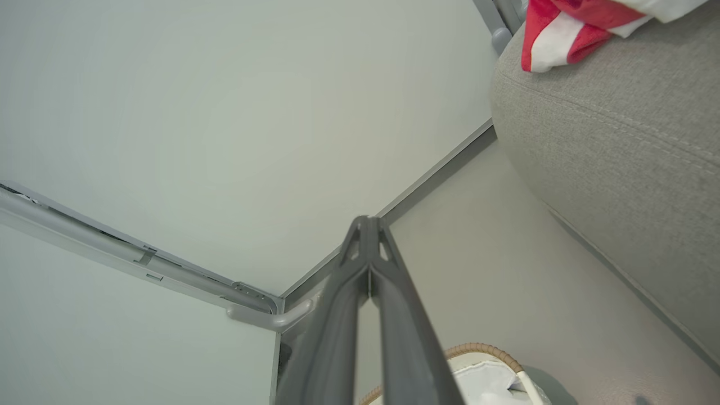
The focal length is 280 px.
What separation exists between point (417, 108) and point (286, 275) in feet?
2.082

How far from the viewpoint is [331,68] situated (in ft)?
1.820

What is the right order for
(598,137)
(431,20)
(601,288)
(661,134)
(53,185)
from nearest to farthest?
(661,134) → (598,137) → (601,288) → (431,20) → (53,185)

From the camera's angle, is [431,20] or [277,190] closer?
[431,20]

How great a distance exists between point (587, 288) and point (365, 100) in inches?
20.72

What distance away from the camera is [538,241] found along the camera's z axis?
50.8 centimetres

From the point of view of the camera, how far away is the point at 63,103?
503 mm

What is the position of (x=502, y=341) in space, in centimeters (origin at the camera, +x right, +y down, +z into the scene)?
(24.5, 23.8, 46.4)

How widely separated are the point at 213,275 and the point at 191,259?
8.4 cm

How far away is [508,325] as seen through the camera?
1.546 feet

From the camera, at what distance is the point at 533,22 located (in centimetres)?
24.7

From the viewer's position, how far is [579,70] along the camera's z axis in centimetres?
22.6

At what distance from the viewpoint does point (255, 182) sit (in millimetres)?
679

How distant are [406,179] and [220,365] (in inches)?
25.64

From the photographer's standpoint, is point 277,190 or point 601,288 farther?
point 277,190

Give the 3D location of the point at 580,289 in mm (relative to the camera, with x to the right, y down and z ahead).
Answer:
(348, 137, 422)

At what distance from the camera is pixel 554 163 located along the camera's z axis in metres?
0.270

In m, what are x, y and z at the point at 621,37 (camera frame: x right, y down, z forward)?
(0.202, -0.127, 0.199)

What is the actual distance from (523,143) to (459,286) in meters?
0.361

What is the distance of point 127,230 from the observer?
698mm

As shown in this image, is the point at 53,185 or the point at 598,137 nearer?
the point at 598,137

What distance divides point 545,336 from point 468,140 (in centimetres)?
45.4

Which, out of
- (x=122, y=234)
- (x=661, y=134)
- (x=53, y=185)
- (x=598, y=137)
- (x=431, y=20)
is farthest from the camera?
(x=122, y=234)
